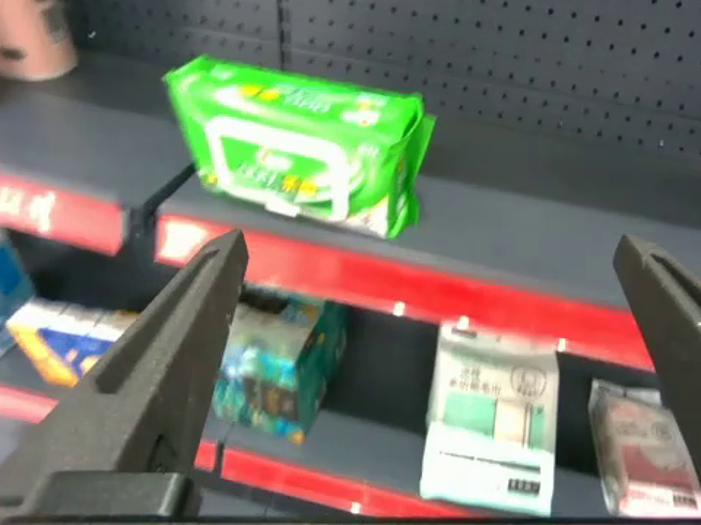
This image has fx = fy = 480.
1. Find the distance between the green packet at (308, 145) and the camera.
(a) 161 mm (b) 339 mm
(b)
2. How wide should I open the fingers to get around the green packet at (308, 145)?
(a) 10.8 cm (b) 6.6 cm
(a)
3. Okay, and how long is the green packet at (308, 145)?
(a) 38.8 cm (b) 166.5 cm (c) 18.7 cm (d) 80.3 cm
(c)
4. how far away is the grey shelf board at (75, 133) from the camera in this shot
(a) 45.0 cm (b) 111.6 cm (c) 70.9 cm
(a)
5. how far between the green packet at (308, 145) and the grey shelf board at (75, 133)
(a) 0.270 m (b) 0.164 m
(a)
